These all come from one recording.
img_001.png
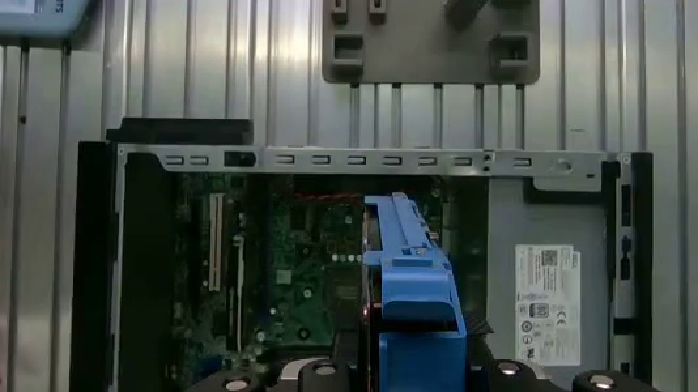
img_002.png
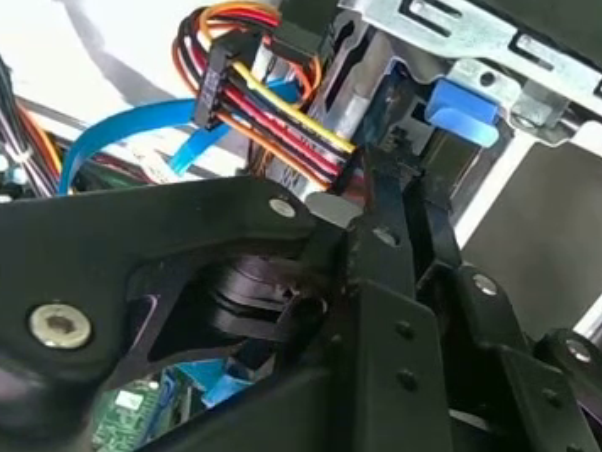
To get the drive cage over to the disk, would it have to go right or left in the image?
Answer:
left
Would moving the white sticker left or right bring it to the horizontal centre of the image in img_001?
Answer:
left
